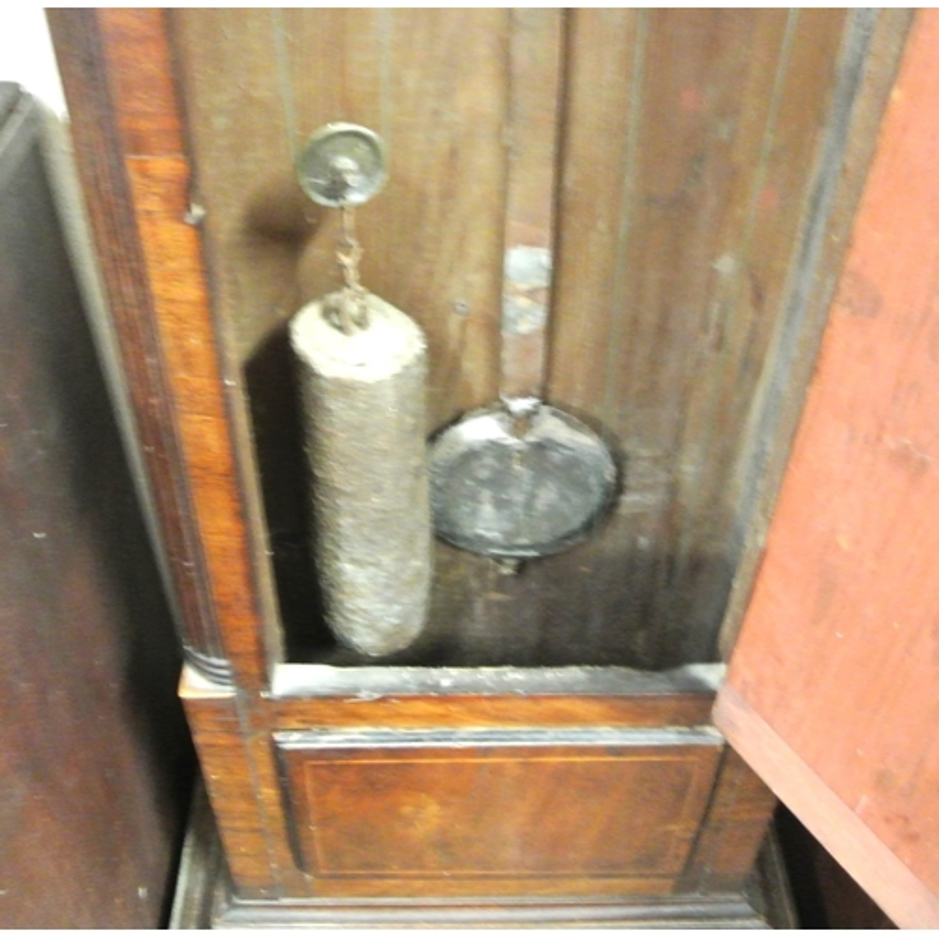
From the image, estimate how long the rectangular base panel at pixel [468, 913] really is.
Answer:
Approximately 0.6 m.
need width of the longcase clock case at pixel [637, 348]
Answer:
It's about 0.5 m across.
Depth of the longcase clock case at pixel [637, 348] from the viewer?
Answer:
Roughly 1.3 m from the viewpoint.
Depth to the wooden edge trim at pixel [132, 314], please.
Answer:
The wooden edge trim at pixel [132, 314] sits about 1.1 m away.
